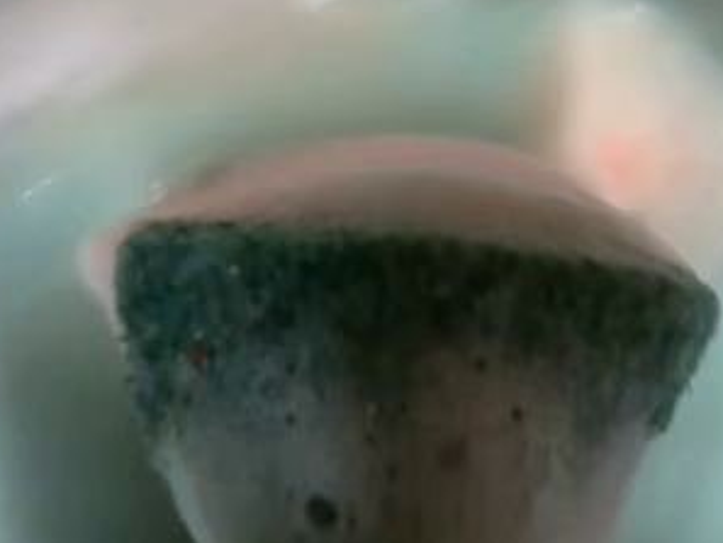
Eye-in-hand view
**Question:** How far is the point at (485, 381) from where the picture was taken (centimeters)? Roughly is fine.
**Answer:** 7 cm.

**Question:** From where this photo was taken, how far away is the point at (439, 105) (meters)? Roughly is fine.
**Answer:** 0.09 m.

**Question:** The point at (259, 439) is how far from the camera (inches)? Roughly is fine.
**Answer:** 3 in.

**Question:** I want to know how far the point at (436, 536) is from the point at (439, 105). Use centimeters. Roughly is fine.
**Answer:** 5 cm.

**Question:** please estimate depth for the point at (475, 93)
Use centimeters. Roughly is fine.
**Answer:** 9 cm.

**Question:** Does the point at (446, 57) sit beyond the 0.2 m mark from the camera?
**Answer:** Nope.

